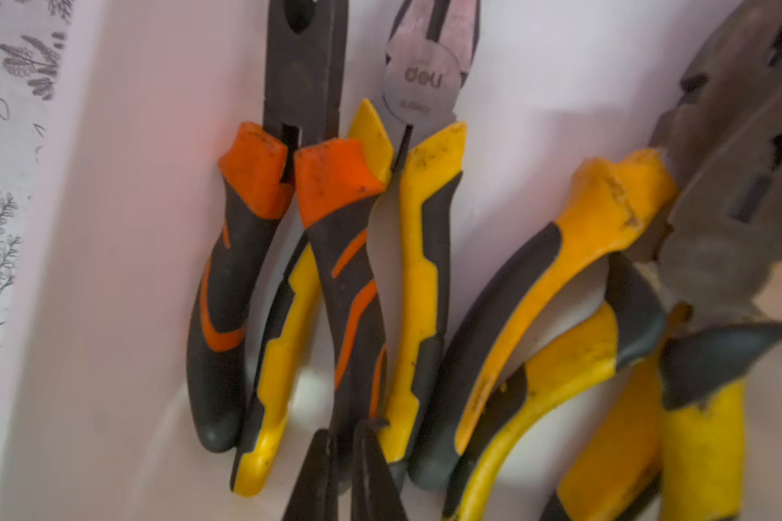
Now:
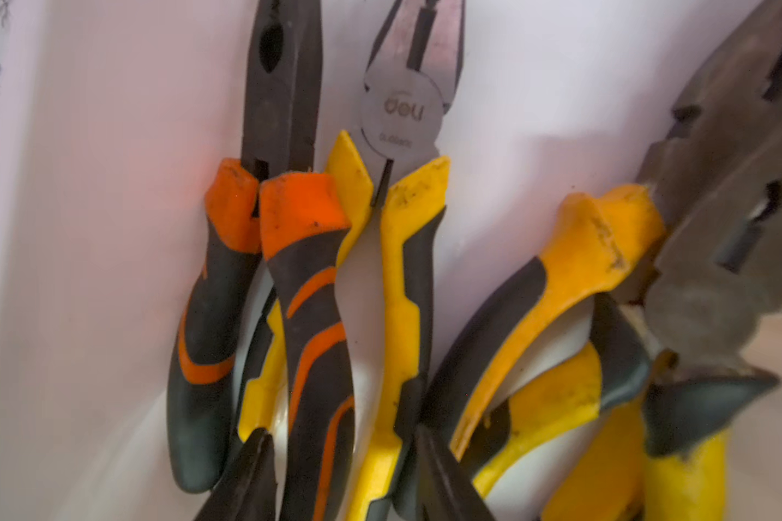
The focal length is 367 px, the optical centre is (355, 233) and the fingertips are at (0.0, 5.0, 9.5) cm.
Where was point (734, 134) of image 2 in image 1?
[739, 99]
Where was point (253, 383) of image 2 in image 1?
[273, 343]
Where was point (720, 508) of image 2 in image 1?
[739, 456]
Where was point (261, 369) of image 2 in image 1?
[282, 328]
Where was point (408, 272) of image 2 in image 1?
[427, 232]
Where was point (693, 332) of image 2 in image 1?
[707, 283]
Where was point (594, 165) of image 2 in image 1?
[606, 137]
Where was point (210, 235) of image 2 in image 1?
[228, 200]
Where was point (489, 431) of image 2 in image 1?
[506, 396]
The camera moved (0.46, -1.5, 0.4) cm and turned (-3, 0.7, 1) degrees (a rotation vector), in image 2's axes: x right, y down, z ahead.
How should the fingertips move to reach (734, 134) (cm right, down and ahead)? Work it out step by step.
Same point in image 1: (739, 99)
Lens distortion: small
Corrected for the turn = (739, 99) rotated by (3, -0.7, -1) degrees = (735, 72)
Disparity in y = 72 - 134 = -62 px
Pixels from centre = 72 - 233 = -161 px
Depth = (focal length * move down - pixels from centre * move ahead) / disparity = (367 * (-1.5) - (-161) * 0.4) / (-62) = (-550.5 - (-64.4)) / (-62) = -486.1 / (-62) = 7.8 cm
Right of the camera = (x - centre x) * depth / focal length = (734 - 355) * 7.8 / 367 = 8.1 cm
Down from the camera = (y - centre y) * depth / focal length = (134 - 233) * 7.8 / 367 = -2.1 cm
From the fingertips = (right, down, depth) - fingertips = (8.1, -2.1, 7.8) - (0.0, 5.0, 9.5) = (8.1, -7.1, -1.7) cm
Between the fingers? no
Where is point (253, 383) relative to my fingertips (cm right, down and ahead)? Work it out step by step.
Same point in image 1: (273, 343)
Lens distortion: small
Corrected for the turn = (273, 343) rotated by (3, -0.7, -1) degrees = (271, 324)
Disparity in y = 324 - 383 = -59 px
Pixels from centre = 324 - 233 = 91 px
Depth = (focal length * move down - pixels from centre * move ahead) / disparity = (367 * (-1.5) - 91 * 0.4) / (-59) = (-550.5 - 36.4) / (-59) = -586.9 / (-59) = 9.9 cm
Right of the camera ~ -2.8 cm
Down from the camera ~ 3.8 cm
From the fingertips = (right, down, depth) - fingertips = (-2.8, 3.8, 9.9) - (0.0, 5.0, 9.5) = (-2.8, -1.2, 0.4) cm
Between the fingers? maybe
